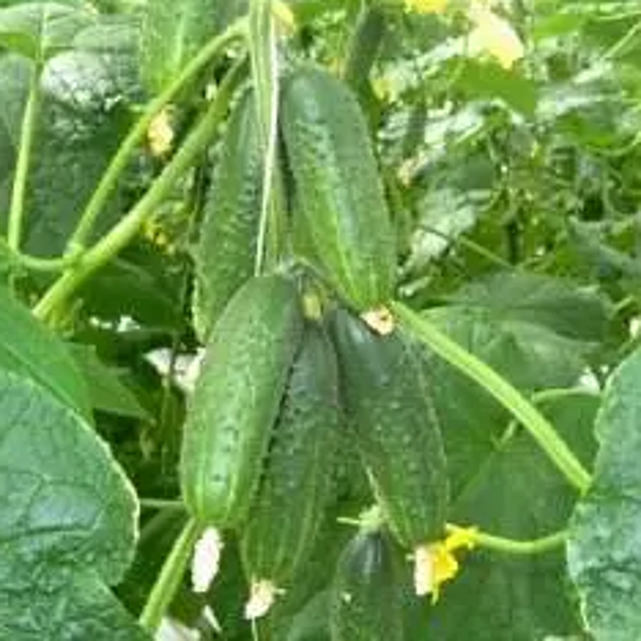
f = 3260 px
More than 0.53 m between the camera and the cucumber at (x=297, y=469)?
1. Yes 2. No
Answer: 1
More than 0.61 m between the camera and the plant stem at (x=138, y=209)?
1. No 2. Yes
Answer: 2
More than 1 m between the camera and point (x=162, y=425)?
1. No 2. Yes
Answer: 2
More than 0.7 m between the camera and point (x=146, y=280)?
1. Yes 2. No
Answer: 1
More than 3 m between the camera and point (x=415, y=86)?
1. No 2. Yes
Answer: 1
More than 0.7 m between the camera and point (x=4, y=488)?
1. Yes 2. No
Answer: 1
